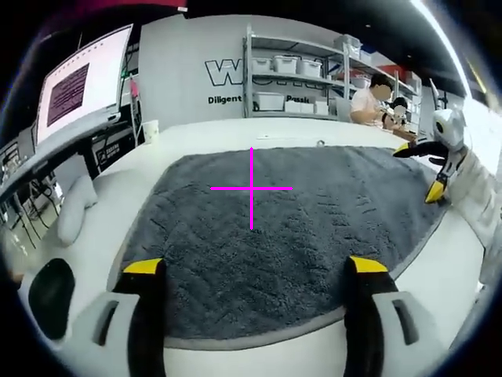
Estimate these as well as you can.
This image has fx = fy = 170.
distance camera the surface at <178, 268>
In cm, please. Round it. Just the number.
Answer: 11
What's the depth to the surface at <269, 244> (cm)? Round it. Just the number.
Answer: 13
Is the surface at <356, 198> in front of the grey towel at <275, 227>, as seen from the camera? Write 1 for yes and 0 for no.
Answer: 0
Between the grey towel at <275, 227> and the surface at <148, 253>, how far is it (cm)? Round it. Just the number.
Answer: 12
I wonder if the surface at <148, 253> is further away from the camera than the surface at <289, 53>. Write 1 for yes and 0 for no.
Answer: 0
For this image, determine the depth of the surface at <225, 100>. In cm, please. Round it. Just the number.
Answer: 240
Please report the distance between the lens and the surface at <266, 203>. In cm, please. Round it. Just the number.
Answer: 18
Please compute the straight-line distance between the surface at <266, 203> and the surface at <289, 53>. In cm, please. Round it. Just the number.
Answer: 305
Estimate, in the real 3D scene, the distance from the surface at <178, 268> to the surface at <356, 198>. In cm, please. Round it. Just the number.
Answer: 21
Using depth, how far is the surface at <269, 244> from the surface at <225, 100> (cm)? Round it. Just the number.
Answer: 273
